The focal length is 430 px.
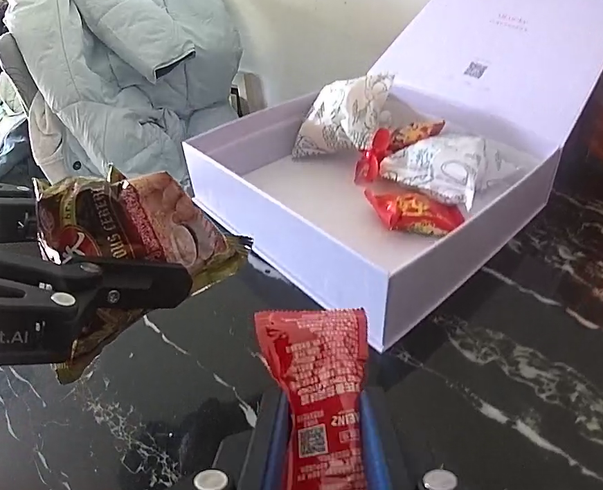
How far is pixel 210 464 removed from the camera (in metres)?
0.192

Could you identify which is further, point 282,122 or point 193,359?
point 282,122

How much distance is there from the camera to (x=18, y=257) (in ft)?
0.370

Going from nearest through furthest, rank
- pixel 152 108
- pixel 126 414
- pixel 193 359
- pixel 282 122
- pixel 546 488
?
pixel 546 488
pixel 126 414
pixel 193 359
pixel 282 122
pixel 152 108

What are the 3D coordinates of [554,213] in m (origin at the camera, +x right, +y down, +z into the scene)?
(0.222, -0.033, 0.329)

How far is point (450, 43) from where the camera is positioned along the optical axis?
0.396 m

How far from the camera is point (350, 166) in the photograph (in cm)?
39.4

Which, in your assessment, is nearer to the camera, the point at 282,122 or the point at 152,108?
the point at 282,122

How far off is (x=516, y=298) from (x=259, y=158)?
25.7cm

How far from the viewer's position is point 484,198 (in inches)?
13.49

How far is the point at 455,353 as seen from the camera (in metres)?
0.231

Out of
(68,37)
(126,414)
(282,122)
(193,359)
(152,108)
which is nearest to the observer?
(126,414)

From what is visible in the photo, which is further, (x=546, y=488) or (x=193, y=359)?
(x=193, y=359)

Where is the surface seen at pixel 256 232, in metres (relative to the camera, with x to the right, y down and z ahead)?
(-0.032, -0.009, 0.299)

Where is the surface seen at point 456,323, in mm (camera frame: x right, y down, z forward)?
(96, 48, 249)

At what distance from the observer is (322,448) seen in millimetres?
108

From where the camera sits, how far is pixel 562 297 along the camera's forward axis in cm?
25.5

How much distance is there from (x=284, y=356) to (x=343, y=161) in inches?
11.66

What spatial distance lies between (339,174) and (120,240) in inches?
10.25

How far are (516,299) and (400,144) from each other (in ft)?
0.569

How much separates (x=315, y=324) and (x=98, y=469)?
15.8 cm

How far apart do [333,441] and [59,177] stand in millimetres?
826

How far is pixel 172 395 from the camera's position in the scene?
0.226 metres
